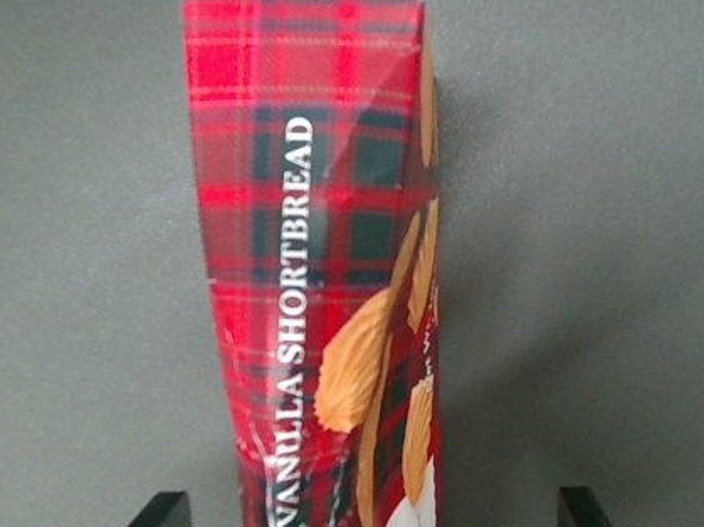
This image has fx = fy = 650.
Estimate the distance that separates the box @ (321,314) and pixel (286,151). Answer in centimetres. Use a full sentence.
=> The 3D distance between the box @ (321,314) and pixel (286,151) comes to 2.8 centimeters.
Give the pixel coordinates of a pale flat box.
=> I don't see any pale flat box in this image.
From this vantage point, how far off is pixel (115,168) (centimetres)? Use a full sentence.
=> The distance between the camera and pixel (115,168) comes out to 21.9 centimeters.
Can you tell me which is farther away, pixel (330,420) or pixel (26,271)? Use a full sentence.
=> In this photo, of pixel (330,420) and pixel (26,271), the more distant one is pixel (26,271).
